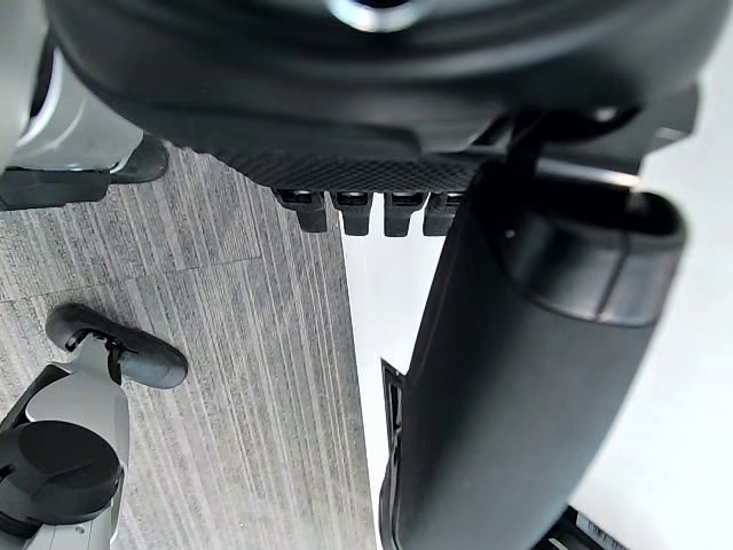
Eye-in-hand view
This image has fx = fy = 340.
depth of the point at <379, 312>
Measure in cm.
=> 57.7 cm
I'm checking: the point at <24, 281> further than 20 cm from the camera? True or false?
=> true
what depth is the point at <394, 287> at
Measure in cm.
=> 51.2 cm
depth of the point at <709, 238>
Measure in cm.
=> 18.8 cm
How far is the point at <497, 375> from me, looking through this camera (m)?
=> 0.048 m
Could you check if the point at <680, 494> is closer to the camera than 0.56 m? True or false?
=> true
